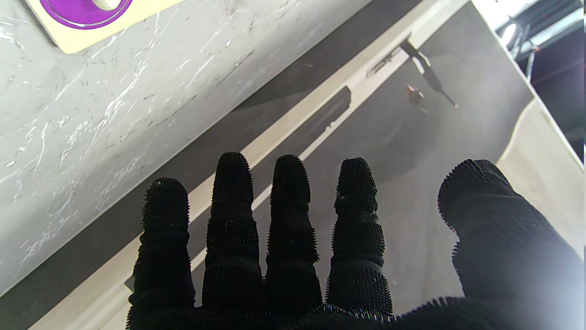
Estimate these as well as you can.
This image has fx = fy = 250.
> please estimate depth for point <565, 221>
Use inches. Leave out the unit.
33.0
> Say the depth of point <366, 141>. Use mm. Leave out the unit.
611
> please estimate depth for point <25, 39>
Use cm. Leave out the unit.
12.1
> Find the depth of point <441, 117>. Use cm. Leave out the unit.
73.0
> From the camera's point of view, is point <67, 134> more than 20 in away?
Nope.
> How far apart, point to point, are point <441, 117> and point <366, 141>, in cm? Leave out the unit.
29.6
